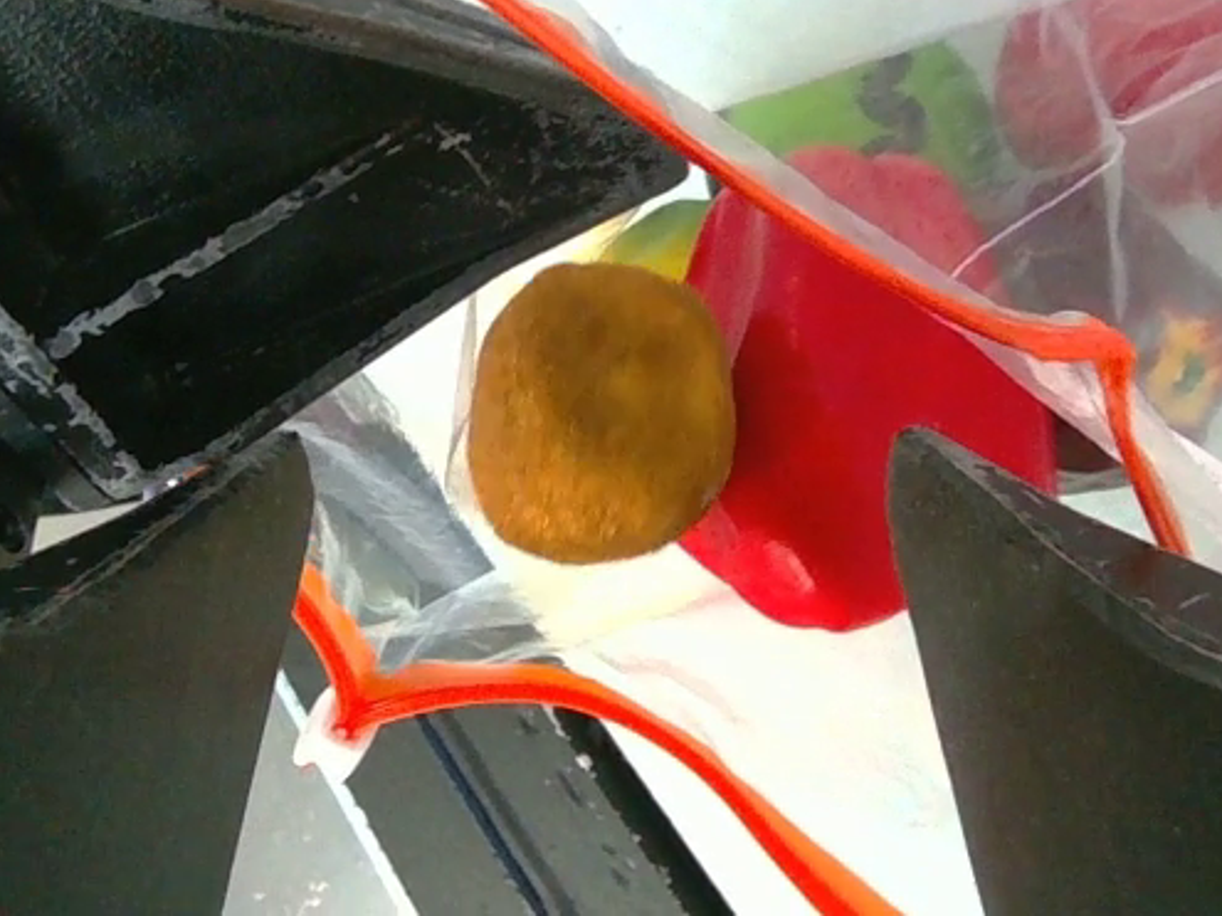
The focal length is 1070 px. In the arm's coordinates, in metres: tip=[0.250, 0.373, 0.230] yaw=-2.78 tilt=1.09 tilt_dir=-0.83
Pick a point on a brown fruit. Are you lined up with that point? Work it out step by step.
Brown fruit: at (596, 408)
Spot straight below the gripper: (705, 445)
Offset right in the image ≈ -0.013 m
Offset up in the image ≈ 0.006 m
Image right, in the arm's axes = (cos(yaw), sin(yaw)) = (cos(-2.78), sin(-2.78)) = (-0.935, -0.354)
Image up, in the arm's axes = (-sin(yaw), cos(yaw)) = (0.354, -0.935)
Move = offset right · image right + offset up · image up = -0.013 · (-0.935, -0.354) + 0.006 · (0.354, -0.935) = (0.014, -0.001) m
Goal = tip + move = (0.250, 0.373) + (0.014, -0.001) = (0.264, 0.372) m
Length of the move = √(0.014² + (-0.001)²) = 0.014 m
Lined up (within 0.02 m)? 0.014 < 0.02, so yes
